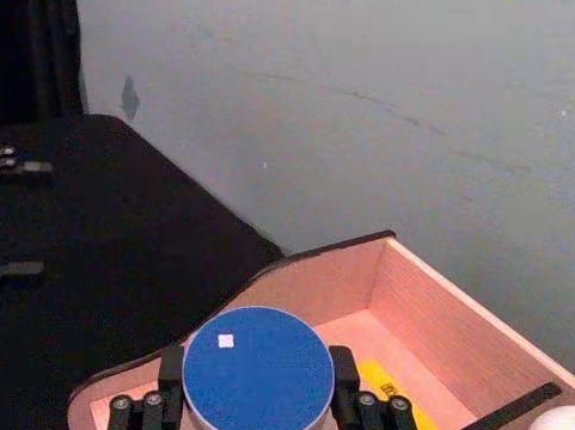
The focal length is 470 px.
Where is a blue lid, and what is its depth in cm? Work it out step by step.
Location: (257, 369)
Opposite edges: (183, 375), (332, 375)
Apparent size = 332 − 183 = 149 px
True size ≈ 4.5 cm
Depth = focal length × true size ÷ apparent size = 470 × 4.5 ÷ 149 = 14.2 cm
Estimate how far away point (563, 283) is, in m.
0.27
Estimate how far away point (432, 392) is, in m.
0.25
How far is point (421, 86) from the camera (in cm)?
30.7
